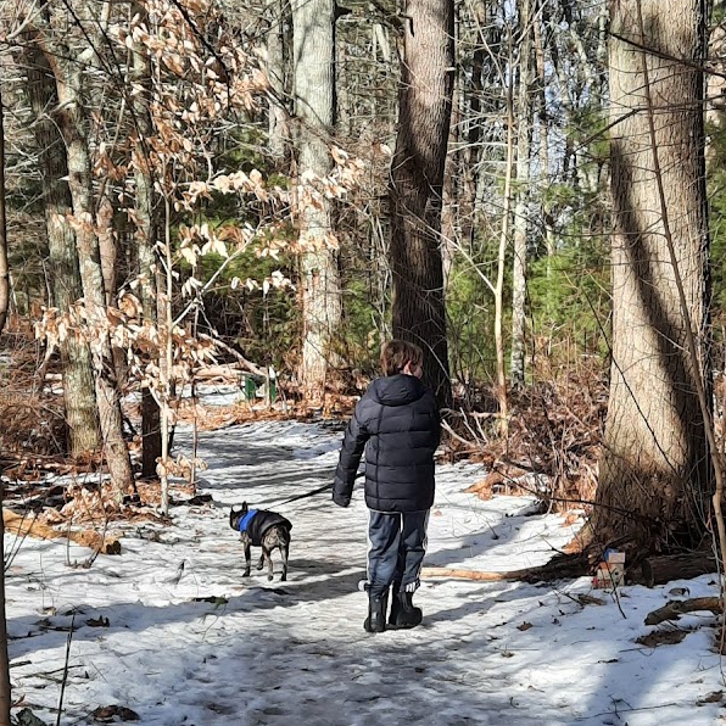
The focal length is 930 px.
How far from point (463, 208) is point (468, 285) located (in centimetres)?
456

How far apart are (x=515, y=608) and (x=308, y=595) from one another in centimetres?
162

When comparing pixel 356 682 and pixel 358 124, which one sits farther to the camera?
pixel 358 124

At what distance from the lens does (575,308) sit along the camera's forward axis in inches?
507

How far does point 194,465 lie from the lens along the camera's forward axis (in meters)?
9.74

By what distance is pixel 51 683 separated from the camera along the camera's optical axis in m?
4.78

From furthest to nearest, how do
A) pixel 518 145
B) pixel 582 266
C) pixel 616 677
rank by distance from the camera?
pixel 518 145, pixel 582 266, pixel 616 677

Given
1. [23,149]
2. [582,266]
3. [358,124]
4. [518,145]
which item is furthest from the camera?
[358,124]

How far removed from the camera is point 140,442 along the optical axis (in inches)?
430

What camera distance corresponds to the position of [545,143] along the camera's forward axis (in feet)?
76.5

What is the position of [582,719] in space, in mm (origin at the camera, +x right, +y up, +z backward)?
(1131, -1832, -4709)

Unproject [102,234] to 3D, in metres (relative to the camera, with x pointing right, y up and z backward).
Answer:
(-2.45, 1.21, -8.89)

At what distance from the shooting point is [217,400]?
65.3 ft

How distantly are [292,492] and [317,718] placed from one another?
20.0 feet

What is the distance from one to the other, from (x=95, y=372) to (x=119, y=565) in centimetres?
229

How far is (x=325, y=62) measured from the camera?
17322 mm

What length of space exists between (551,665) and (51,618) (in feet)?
10.2

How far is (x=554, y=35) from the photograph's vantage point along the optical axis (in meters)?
23.9

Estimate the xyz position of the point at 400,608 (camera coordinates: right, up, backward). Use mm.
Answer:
(256, -1691, -6361)

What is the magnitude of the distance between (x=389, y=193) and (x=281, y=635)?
23.8 feet

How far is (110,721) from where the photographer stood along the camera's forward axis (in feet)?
15.0

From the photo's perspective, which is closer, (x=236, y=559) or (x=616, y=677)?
(x=616, y=677)
